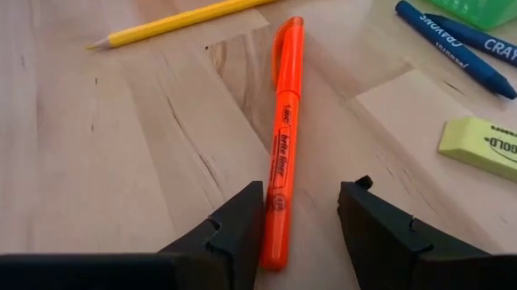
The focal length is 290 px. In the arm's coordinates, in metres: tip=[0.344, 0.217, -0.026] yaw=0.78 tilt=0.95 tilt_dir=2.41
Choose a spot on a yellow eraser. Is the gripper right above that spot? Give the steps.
Yellow eraser: pixel (500, 155)
Where the gripper would land: (307, 192)
Error right in the image ≈ 0.073 m
Error up in the image ≈ 0.011 m
Image right, in the arm's axes = (cos(yaw), sin(yaw)) = (cos(0.78), sin(0.78)) = (0.711, 0.703)
Image up, in the arm's axes = (-sin(yaw), cos(yaw)) = (-0.703, 0.711)
Move = error right × image right + error up × image up = 0.073 × (0.711, 0.703) + 0.011 × (-0.703, 0.711) = (0.044, 0.059) m
New position = tip + move = (0.344, 0.217) + (0.044, 0.059) = (0.388, 0.276) m
Length of the move = √(0.044² + 0.059²) = 0.074 m
Lined up (within 0.02 m)? 0.074 ≥ 0.02, so no
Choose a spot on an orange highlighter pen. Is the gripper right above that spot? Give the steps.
Orange highlighter pen: pixel (284, 134)
Where the gripper would land: (307, 192)
Error right in the image ≈ -0.008 m
Error up in the image ≈ 0.019 m
Image right, in the arm's axes = (cos(yaw), sin(yaw)) = (cos(0.78), sin(0.78)) = (0.711, 0.703)
Image up, in the arm's axes = (-sin(yaw), cos(yaw)) = (-0.703, 0.711)
Move = error right × image right + error up × image up = -0.008 × (0.711, 0.703) + 0.019 × (-0.703, 0.711) = (-0.019, 0.008) m
New position = tip + move = (0.344, 0.217) + (-0.019, 0.008) = (0.325, 0.225) m
Length of the move = √((-0.019)² + 0.008²) = 0.021 m
Lined up (within 0.02 m)? 0.021 ≥ 0.02, so no
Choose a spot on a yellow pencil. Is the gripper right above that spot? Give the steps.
Yellow pencil: pixel (200, 15)
Where the gripper would land: (307, 192)
Error right in the image ≈ -0.056 m
Error up in the image ≈ 0.106 m
Image right, in the arm's axes = (cos(yaw), sin(yaw)) = (cos(0.78), sin(0.78)) = (0.711, 0.703)
Image up, in the arm's axes = (-sin(yaw), cos(yaw)) = (-0.703, 0.711)
Move = error right × image right + error up × image up = -0.056 × (0.711, 0.703) + 0.106 × (-0.703, 0.711) = (-0.114, 0.036) m
New position = tip + move = (0.344, 0.217) + (-0.114, 0.036) = (0.230, 0.253) m
Length of the move = √((-0.114)² + 0.036²) = 0.120 m
Lined up (within 0.02 m)? 0.120 ≥ 0.02, so no
